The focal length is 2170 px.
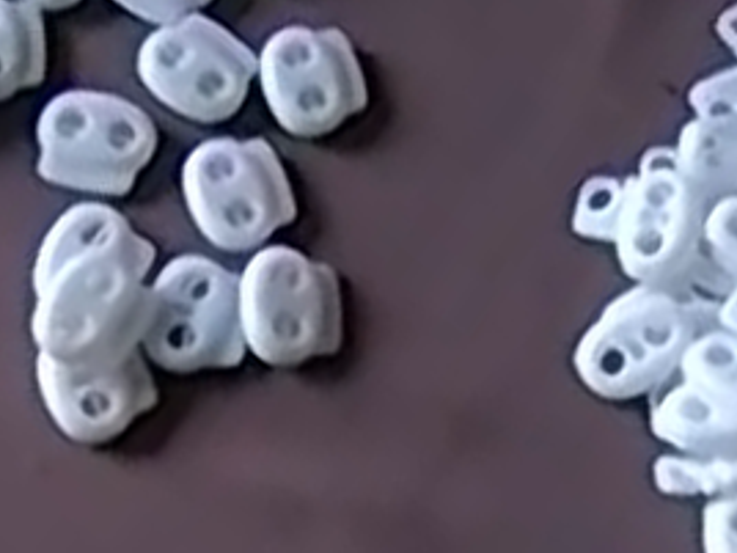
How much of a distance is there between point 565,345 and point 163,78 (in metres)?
0.092

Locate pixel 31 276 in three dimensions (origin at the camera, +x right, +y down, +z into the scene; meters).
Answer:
(-0.062, 0.000, 0.399)

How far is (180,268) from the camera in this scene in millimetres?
405

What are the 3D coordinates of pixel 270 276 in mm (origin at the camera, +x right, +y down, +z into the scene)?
(-18, 0, 402)

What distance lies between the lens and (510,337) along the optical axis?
406 mm

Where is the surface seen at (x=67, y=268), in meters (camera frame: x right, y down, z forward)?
(-0.055, -0.002, 0.398)

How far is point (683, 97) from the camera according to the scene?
42.2 cm

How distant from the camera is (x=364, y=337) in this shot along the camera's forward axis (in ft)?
1.335

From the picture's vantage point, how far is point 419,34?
0.429 meters

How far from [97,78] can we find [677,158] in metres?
0.113

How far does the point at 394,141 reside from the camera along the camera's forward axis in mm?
421

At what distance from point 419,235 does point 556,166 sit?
0.030m

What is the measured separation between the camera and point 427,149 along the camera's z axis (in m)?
0.420

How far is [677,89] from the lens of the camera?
0.423 metres

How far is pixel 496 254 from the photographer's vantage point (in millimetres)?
412
